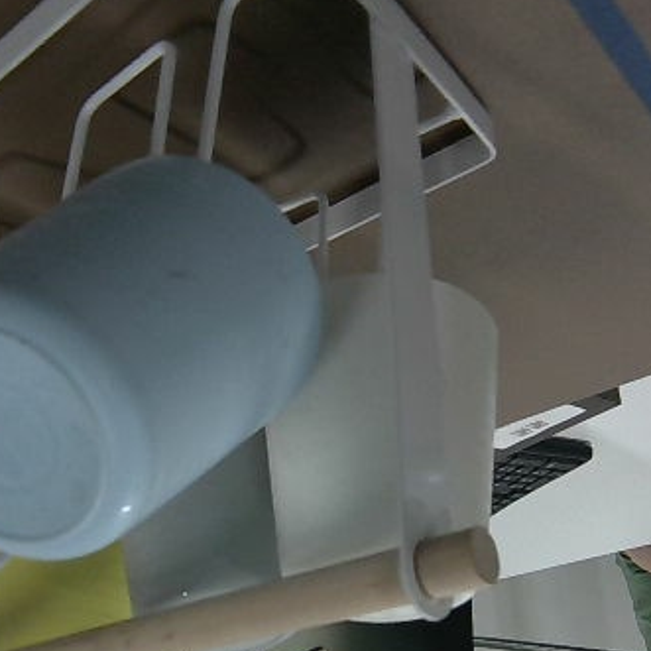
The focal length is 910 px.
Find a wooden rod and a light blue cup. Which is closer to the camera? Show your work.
Wooden rod: at (457, 565), depth ≈ 19.0 cm
Light blue cup: at (85, 370), depth ≈ 15.8 cm
Depths: 15.8 < 19.0
Closer to the camera: light blue cup
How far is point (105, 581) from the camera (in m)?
0.336
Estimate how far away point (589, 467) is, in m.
0.912
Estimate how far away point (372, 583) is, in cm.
20.2
